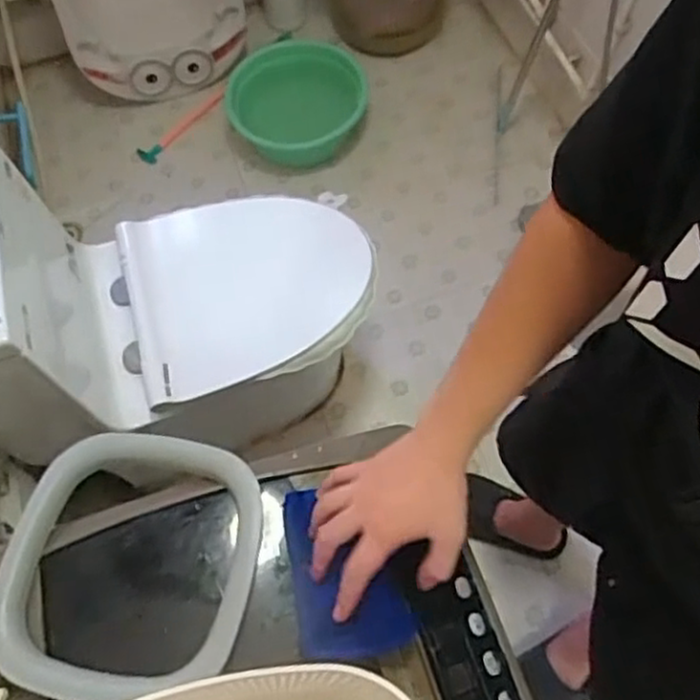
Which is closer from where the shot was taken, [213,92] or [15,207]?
[15,207]

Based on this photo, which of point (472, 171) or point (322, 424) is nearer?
point (322, 424)

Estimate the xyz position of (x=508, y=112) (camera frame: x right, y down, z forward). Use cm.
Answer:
(43.1, -64.8, 181.6)

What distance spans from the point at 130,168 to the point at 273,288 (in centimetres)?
85.4

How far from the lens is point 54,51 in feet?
6.479

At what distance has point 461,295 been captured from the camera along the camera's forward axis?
1.689 meters

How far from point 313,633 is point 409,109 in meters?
1.594

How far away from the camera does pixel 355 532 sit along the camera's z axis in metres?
0.611

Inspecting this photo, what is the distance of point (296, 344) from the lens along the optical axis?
4.006 feet

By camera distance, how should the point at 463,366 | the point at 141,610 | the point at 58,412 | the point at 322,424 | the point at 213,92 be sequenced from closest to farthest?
the point at 463,366
the point at 141,610
the point at 58,412
the point at 322,424
the point at 213,92

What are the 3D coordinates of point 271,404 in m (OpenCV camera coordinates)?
(-0.171, 0.109, 1.536)

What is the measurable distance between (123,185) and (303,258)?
84.8 cm

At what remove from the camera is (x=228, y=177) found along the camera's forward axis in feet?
6.221

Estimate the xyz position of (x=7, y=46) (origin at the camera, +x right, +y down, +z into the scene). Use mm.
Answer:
(-1011, -895, 1931)

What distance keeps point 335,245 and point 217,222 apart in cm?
23.0

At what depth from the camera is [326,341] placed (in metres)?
1.228

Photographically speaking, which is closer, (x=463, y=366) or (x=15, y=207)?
(x=463, y=366)

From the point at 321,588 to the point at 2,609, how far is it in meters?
0.280

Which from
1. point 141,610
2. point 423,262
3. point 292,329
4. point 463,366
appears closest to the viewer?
point 463,366

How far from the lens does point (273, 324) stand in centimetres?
122.8

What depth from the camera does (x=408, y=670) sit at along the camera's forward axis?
2.108ft

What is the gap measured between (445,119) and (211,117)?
26.75 inches

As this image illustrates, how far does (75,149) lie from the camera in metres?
1.865
